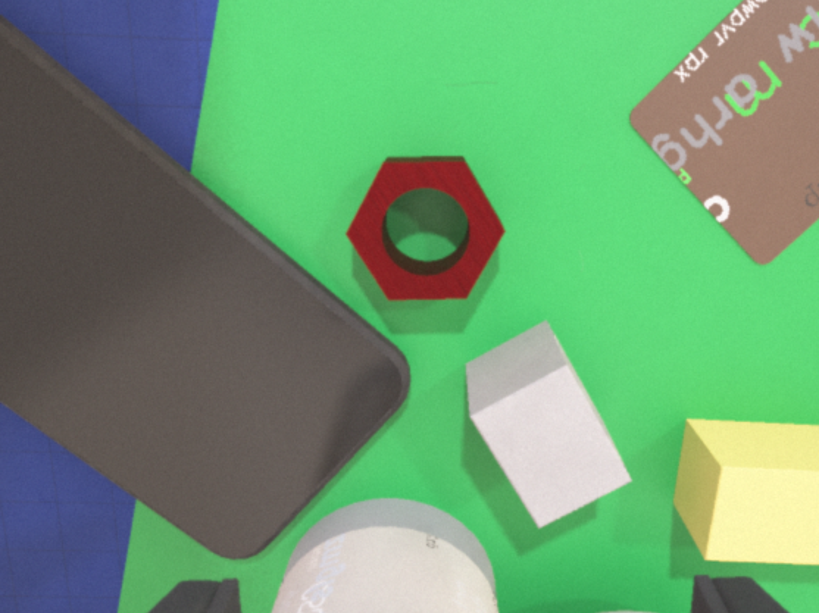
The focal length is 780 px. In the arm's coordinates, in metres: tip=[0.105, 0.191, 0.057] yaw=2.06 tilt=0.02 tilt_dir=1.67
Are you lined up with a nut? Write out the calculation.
Nut: at (412, 271)
Spot straight below the gripper: (456, 382)
Error right in the image ≈ -0.011 m
Error up in the image ≈ 0.033 m
Image right, in the arm's axes = (cos(yaw), sin(yaw)) = (cos(2.06), sin(2.06)) = (-0.470, 0.883)
Image up, in the arm's axes = (-sin(yaw), cos(yaw)) = (-0.883, -0.470)
Move = error right × image right + error up × image up = -0.011 × (-0.470, 0.883) + 0.033 × (-0.883, -0.470) = (-0.024, -0.025) m
Goal = tip + move = (0.105, 0.191) + (-0.024, -0.025) = (0.081, 0.166) m
Length of the move = √((-0.024)² + (-0.025)²) = 0.035 m
Lined up (within 0.02 m)? 0.035 ≥ 0.02, so no
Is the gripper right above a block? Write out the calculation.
Block: at (543, 425)
Spot straight below the gripper: (456, 382)
Error right in the image ≈ 0.018 m
Error up in the image ≈ 0.003 m
Image right, in the arm's axes = (cos(yaw), sin(yaw)) = (cos(2.06), sin(2.06)) = (-0.470, 0.883)
Image up, in the arm's axes = (-sin(yaw), cos(yaw)) = (-0.883, -0.470)
Move = error right × image right + error up × image up = 0.018 × (-0.470, 0.883) + 0.003 × (-0.883, -0.470) = (-0.011, 0.014) m
Goal = tip + move = (0.105, 0.191) + (-0.011, 0.014) = (0.094, 0.205) m
Length of the move = √((-0.011)² + 0.014²) = 0.018 m
Lined up (within 0.02 m)? 0.018 < 0.02, so yes
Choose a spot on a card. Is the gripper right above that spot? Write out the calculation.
Card: at (797, 99)
Spot straight below the gripper: (456, 382)
Error right in the image ≈ 0.083 m
Error up in the image ≈ 0.073 m
Image right, in the arm's axes = (cos(yaw), sin(yaw)) = (cos(2.06), sin(2.06)) = (-0.470, 0.883)
Image up, in the arm's axes = (-sin(yaw), cos(yaw)) = (-0.883, -0.470)
Move = error right × image right + error up × image up = 0.083 × (-0.470, 0.883) + 0.073 × (-0.883, -0.470) = (-0.103, 0.039) m
Goal = tip + move = (0.105, 0.191) + (-0.103, 0.039) = (0.002, 0.230) m
Length of the move = √((-0.103)² + 0.039²) = 0.110 m
Lined up (within 0.02 m)? 0.110 ≥ 0.02, so no
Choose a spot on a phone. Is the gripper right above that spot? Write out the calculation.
Phone: at (168, 322)
Spot straight below the gripper: (456, 382)
Error right in the image ≈ -0.072 m
Error up in the image ≈ 0.019 m
Image right, in the arm's axes = (cos(yaw), sin(yaw)) = (cos(2.06), sin(2.06)) = (-0.470, 0.883)
Image up, in the arm's axes = (-sin(yaw), cos(yaw)) = (-0.883, -0.470)
Move = error right × image right + error up × image up = -0.072 × (-0.470, 0.883) + 0.019 × (-0.883, -0.470) = (0.017, -0.073) m
Goal = tip + move = (0.105, 0.191) + (0.017, -0.073) = (0.122, 0.118) m
Length of the move = √(0.017² + (-0.073)²) = 0.075 m
Lined up (within 0.02 m)? 0.075 ≥ 0.02, so no
